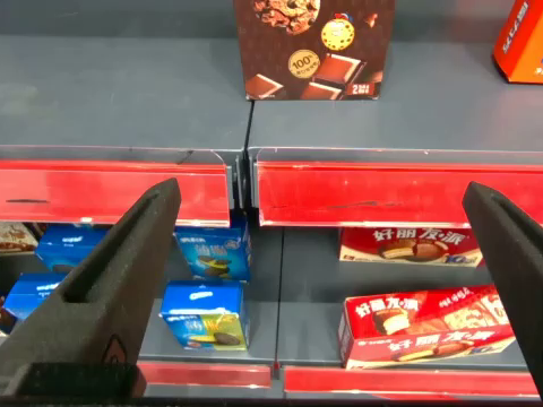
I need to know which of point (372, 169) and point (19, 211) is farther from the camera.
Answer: point (19, 211)
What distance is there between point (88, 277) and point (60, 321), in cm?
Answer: 1.2 cm
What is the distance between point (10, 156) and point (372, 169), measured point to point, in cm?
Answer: 22.6 cm
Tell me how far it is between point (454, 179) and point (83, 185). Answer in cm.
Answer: 23.0 cm
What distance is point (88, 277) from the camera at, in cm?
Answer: 8.4 cm
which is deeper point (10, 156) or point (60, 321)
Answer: point (10, 156)
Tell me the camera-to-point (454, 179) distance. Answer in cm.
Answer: 21.5 cm
